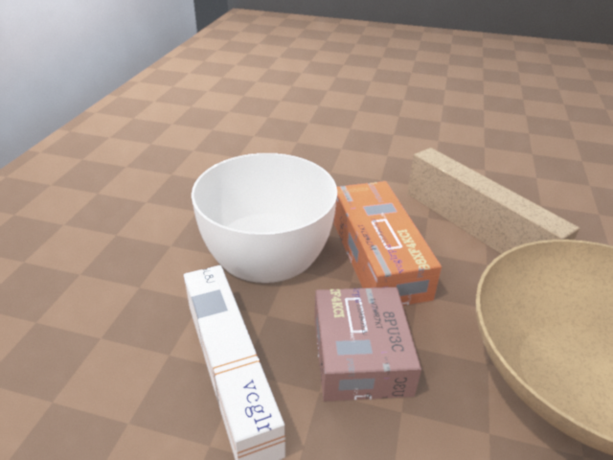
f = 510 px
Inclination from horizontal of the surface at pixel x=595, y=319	38°
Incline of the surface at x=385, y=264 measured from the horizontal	0°
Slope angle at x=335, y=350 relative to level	0°
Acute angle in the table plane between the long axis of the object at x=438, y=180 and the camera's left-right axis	54°
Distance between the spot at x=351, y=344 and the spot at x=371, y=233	109 mm
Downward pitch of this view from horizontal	38°
